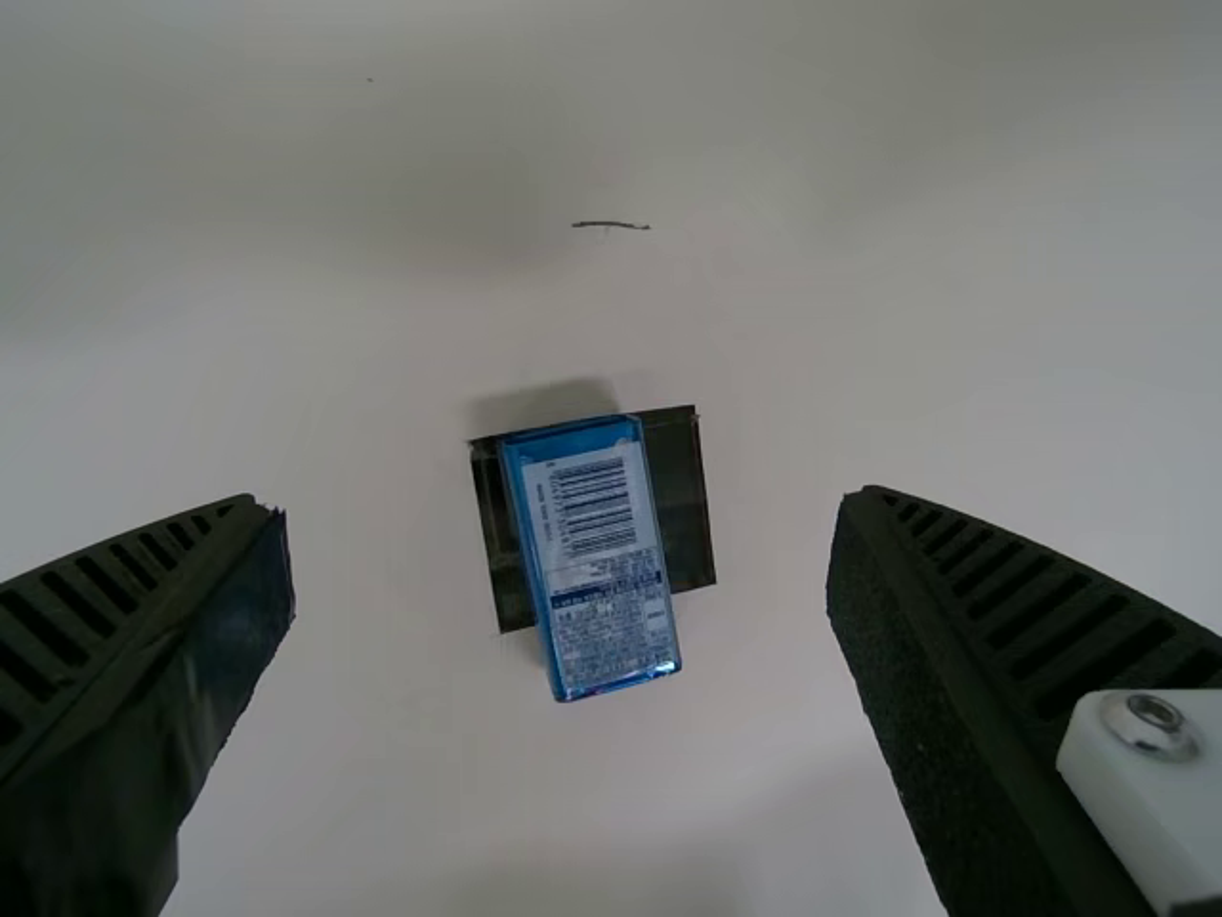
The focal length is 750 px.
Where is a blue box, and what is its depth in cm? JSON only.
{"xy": [575, 476], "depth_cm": 20.3}
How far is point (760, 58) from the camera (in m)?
0.22
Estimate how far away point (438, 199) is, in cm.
20.5
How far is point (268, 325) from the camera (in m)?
0.20
